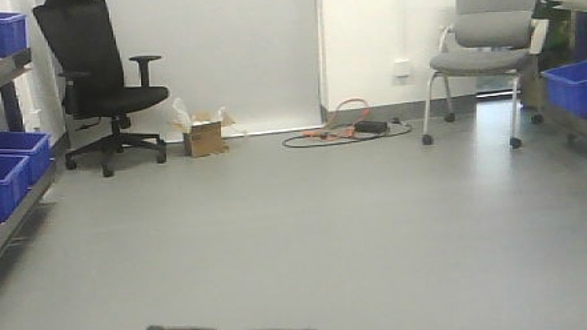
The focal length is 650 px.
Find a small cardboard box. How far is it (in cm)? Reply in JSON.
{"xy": [202, 141], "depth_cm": 378.5}
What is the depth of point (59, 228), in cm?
296.1
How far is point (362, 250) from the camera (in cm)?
236.6
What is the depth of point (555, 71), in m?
3.01
